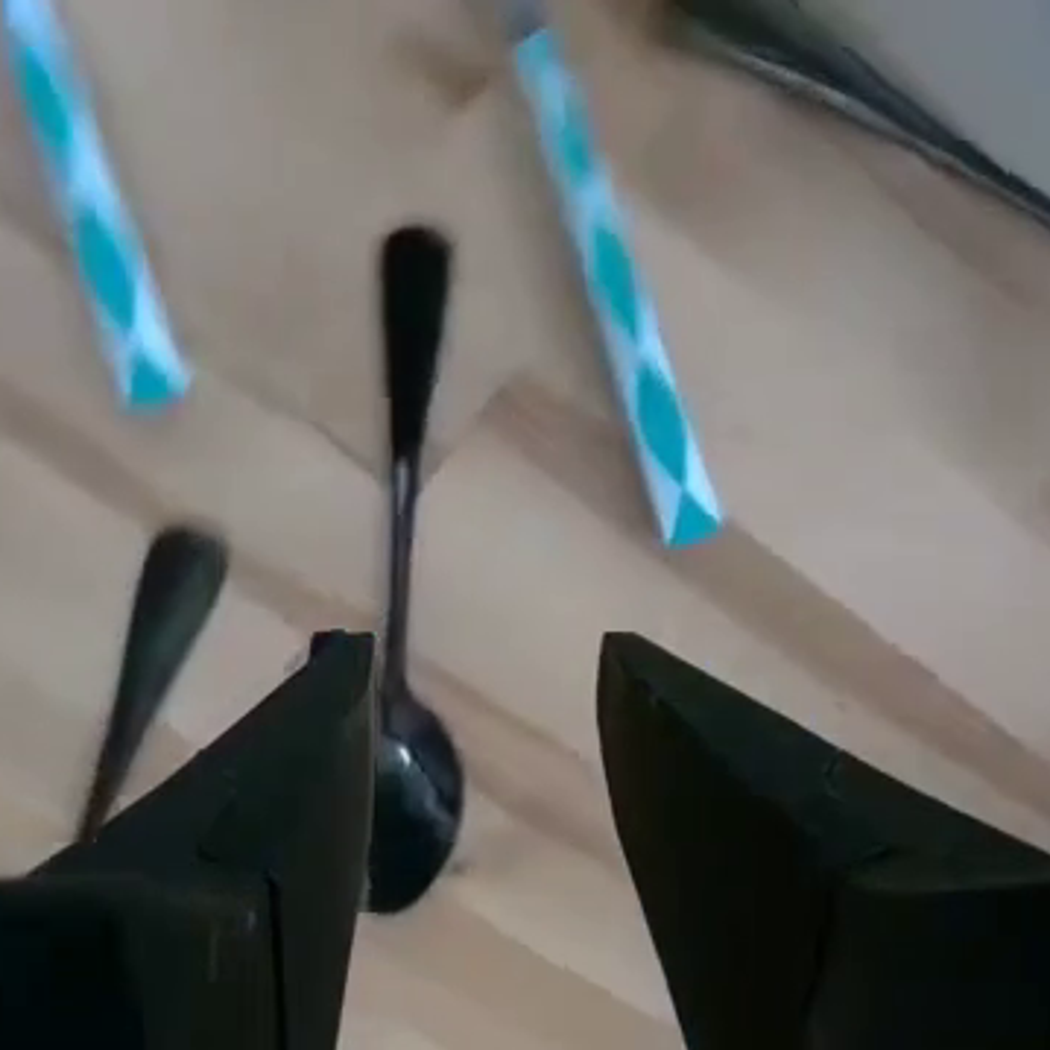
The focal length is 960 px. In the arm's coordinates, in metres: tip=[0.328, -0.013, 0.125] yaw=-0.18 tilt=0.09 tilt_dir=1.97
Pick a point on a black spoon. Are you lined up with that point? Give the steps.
Black spoon: at (402, 527)
Spot straight below the gripper: (489, 449)
Gap right in the image ≈ -0.021 m
Gap up in the image ≈ -0.019 m
Image right, in the arm's axes = (cos(yaw), sin(yaw)) = (cos(-0.18), sin(-0.18)) = (0.984, -0.179)
Image up, in the arm's axes = (-sin(yaw), cos(yaw)) = (0.179, 0.984)
Move = gap right × image right + gap up × image up = -0.021 × (0.984, -0.179) + (-0.019) × (0.179, 0.984) = (-0.024, -0.015) m
Target = tip + move = (0.328, -0.013) + (-0.024, -0.015) = (0.304, -0.028) m
Length of the move = √((-0.024)² + (-0.015)²) = 0.028 m
Lined up (within 0.02 m)? 0.028 ≥ 0.02, so no
